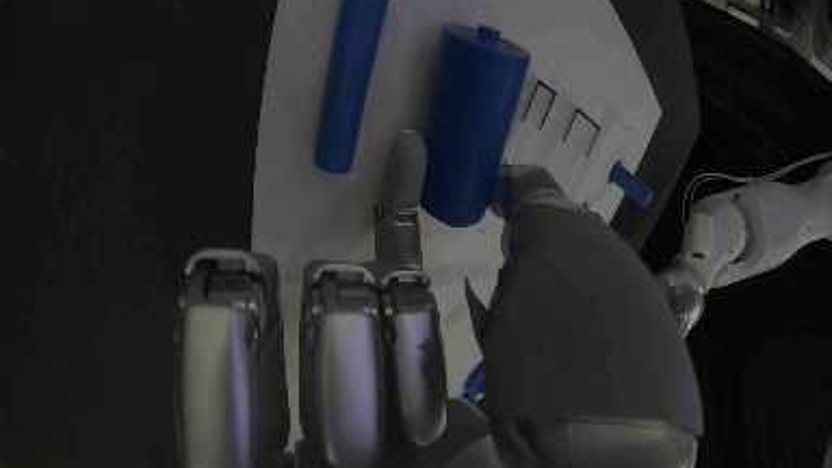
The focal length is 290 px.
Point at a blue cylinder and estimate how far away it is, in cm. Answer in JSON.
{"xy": [482, 76], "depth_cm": 9.9}
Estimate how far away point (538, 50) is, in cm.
14.6
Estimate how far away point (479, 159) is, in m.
0.114
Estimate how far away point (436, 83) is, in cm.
11.2
